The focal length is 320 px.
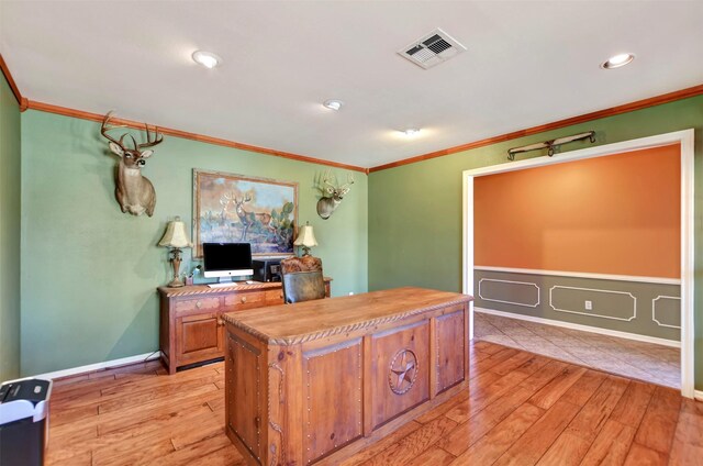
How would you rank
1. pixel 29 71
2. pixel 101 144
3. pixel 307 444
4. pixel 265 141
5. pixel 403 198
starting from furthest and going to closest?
pixel 403 198
pixel 265 141
pixel 101 144
pixel 29 71
pixel 307 444

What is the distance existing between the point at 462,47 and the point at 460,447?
2495mm

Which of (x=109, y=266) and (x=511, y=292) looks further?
(x=511, y=292)

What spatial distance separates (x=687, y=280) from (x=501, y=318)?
8.92 feet

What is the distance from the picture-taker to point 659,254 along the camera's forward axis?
390cm

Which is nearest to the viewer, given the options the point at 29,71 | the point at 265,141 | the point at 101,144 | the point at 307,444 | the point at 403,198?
the point at 307,444

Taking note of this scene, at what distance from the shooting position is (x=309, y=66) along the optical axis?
7.30 ft

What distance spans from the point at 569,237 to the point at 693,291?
6.93 feet

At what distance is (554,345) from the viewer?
382cm

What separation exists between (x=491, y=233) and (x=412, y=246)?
1640mm

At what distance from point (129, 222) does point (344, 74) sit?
2.67 metres

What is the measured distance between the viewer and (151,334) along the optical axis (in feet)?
11.2

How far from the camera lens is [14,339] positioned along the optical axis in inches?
101

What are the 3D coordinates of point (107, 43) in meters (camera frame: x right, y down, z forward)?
(-1.52, -1.18, 1.96)

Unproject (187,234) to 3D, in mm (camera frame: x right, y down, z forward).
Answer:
(-1861, 19, 3582)

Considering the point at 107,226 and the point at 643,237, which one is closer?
the point at 107,226

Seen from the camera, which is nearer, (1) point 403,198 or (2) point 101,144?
(2) point 101,144

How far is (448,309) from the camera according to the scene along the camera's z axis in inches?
99.1

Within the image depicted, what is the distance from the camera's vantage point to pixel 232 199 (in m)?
3.95

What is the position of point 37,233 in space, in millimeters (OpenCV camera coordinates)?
(-2804, 5, 2826)

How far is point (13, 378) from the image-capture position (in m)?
2.48

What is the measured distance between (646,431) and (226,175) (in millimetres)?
4457

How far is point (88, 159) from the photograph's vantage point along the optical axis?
3070 mm
